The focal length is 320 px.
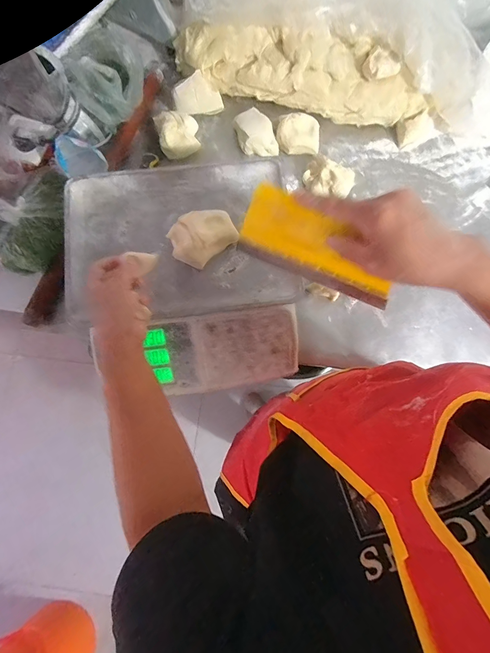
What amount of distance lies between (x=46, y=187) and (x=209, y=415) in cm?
92.0

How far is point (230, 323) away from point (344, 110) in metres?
0.490

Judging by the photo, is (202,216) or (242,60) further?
(242,60)

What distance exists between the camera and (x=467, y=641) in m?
0.125

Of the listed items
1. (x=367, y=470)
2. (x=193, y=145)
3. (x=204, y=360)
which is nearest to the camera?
(x=367, y=470)

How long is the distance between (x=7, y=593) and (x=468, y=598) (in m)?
1.537

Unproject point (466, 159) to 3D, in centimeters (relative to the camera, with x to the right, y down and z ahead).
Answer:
(43.9, -33.0, 63.4)

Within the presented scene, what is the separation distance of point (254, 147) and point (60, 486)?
129.1 centimetres

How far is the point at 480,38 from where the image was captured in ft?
2.187

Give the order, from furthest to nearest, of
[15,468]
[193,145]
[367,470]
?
[15,468] > [193,145] > [367,470]

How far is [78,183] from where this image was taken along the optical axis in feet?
1.610

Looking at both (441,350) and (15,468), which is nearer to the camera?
(441,350)

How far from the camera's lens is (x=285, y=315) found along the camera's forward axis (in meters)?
0.486

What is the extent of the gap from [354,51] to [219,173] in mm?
372

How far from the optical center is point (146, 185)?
0.499 meters

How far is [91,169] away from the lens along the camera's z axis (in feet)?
2.111

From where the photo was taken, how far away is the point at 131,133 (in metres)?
0.639

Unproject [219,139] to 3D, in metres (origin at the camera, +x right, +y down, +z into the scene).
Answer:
(-0.052, -0.377, 0.646)

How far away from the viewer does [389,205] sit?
10.32 inches

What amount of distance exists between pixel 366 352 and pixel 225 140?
0.500 m

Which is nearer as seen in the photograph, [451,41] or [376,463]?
[376,463]

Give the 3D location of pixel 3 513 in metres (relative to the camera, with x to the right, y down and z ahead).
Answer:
(-0.873, 0.677, 1.159)

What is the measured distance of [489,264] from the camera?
26.4 centimetres
